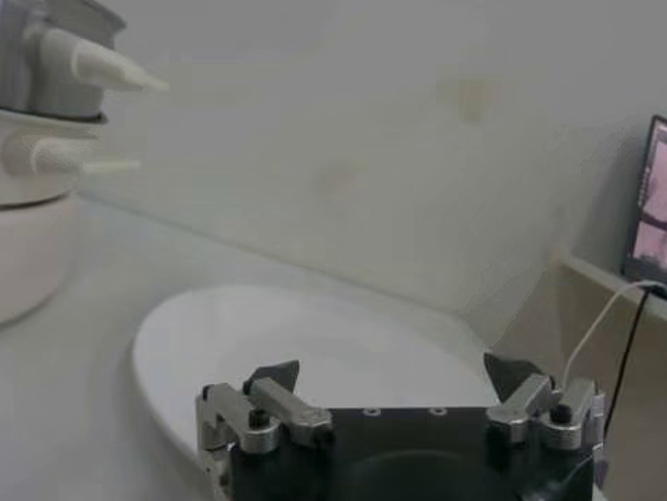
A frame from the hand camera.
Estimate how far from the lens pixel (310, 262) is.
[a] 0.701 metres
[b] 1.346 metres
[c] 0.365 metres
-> [a]
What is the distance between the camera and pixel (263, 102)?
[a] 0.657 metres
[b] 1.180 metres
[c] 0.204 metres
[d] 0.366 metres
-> [a]
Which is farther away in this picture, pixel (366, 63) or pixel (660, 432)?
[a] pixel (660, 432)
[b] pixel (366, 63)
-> [b]
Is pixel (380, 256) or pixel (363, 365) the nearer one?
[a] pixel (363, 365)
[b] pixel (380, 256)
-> [a]
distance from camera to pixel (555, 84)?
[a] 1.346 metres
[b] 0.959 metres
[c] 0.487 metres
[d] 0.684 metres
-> [d]
